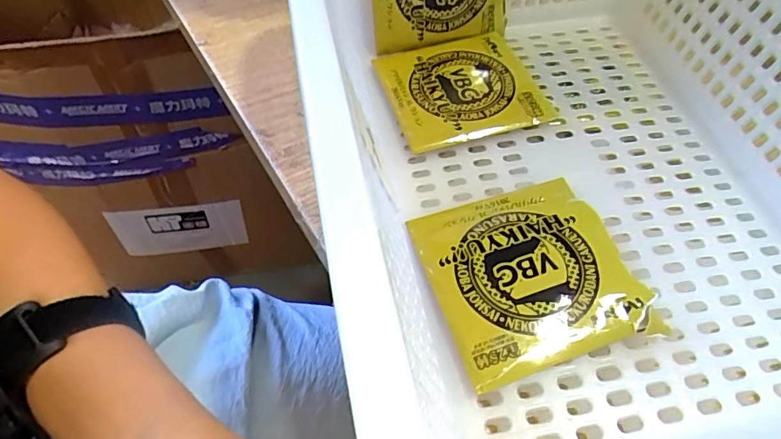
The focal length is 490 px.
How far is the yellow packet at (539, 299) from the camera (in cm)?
22.4
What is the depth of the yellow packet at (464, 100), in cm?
29.9
